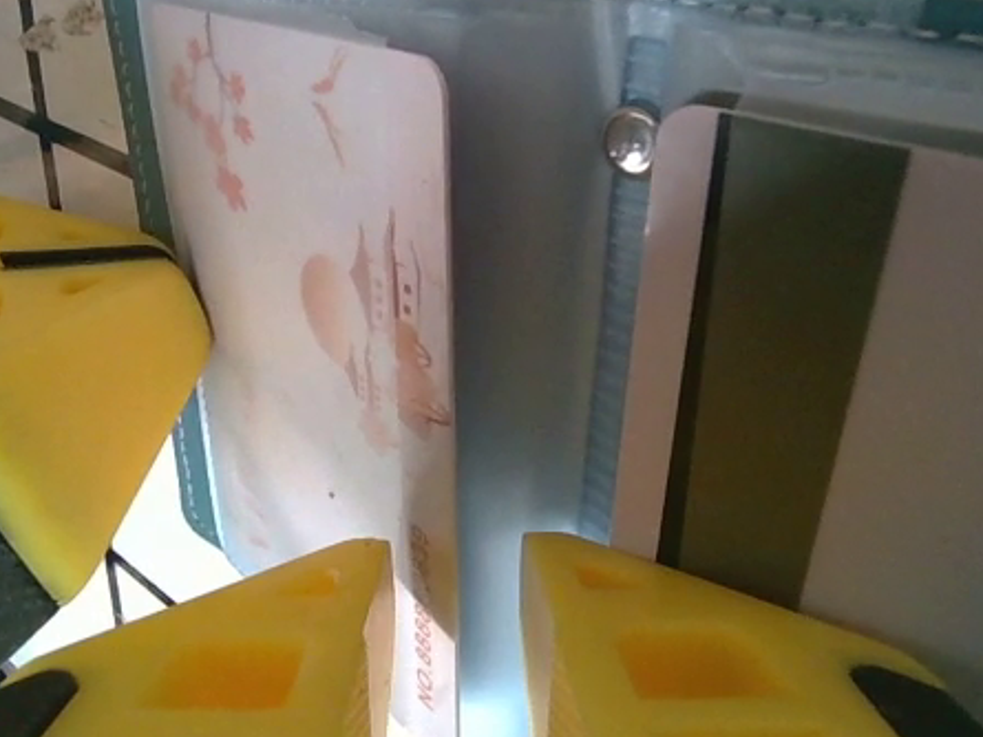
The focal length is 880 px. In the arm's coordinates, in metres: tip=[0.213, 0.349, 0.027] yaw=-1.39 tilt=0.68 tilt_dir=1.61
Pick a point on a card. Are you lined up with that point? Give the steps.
Card: pixel (303, 140)
Spot straight below the gripper: (474, 565)
Offset right in the image ~ -0.023 m
Offset up in the image ~ 0.044 m
Image right, in the arm's axes = (cos(yaw), sin(yaw)) = (cos(-1.39), sin(-1.39)) = (0.180, -0.984)
Image up, in the arm's axes = (-sin(yaw), cos(yaw)) = (0.984, 0.180)
Move = offset right * image right + offset up * image up = -0.023 * (0.180, -0.984) + 0.044 * (0.984, 0.180) = (0.039, 0.031) m
Goal = tip + move = (0.213, 0.349) + (0.039, 0.031) = (0.252, 0.380) m
Length of the move = sqrt(0.039**2 + 0.031**2) = 0.050 m
Lined up (within 0.02 m)? 0.050 >= 0.02, so no
